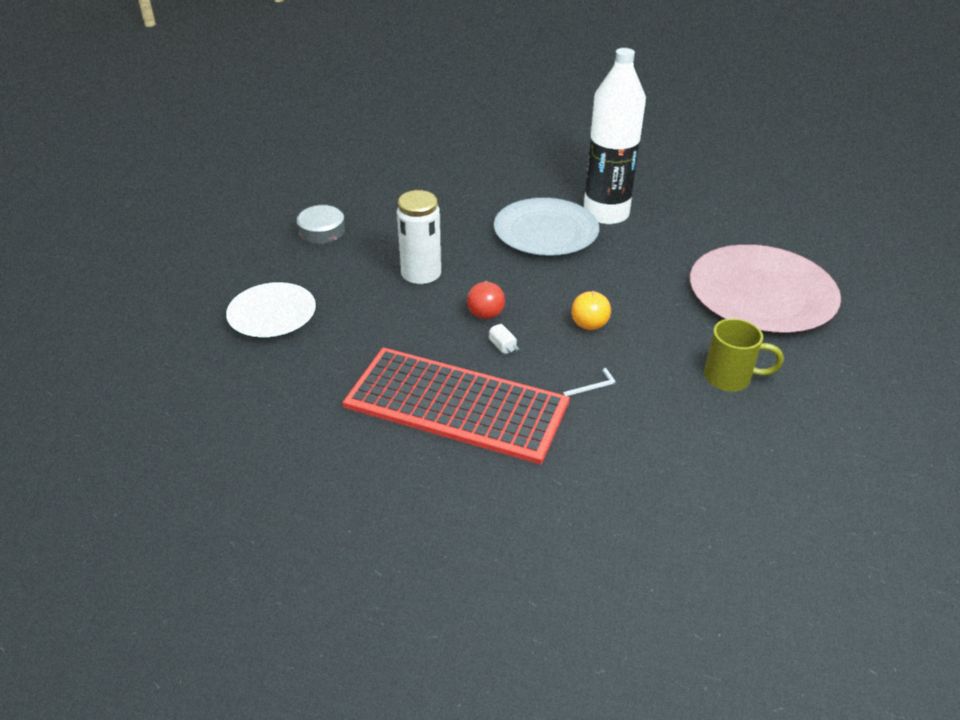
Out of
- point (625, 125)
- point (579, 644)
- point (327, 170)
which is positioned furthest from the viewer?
point (327, 170)

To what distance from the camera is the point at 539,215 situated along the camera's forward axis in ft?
5.334

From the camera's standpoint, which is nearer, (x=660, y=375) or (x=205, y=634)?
(x=205, y=634)

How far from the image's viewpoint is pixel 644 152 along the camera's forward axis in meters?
1.825

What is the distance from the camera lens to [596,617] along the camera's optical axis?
3.225 feet

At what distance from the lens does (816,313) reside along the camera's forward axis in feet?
4.561

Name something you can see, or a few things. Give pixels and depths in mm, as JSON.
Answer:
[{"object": "keyboard", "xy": [459, 404], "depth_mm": 1225}, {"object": "plate", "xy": [546, 226], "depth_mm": 1597}]

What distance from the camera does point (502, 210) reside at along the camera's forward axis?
1613mm

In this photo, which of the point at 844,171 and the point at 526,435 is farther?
the point at 844,171

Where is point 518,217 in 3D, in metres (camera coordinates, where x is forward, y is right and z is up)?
(1.613, 0.073, 0.270)

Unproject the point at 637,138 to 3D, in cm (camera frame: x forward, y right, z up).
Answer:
(151.8, 28.0, 39.4)

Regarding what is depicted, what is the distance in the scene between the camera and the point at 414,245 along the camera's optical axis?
140.7cm

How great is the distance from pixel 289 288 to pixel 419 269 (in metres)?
0.220

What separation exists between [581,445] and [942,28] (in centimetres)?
195.6

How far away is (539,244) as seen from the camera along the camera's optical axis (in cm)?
155.2

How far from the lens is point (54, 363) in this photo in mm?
1308

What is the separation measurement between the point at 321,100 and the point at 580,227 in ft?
2.595

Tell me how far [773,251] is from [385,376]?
74.0 cm
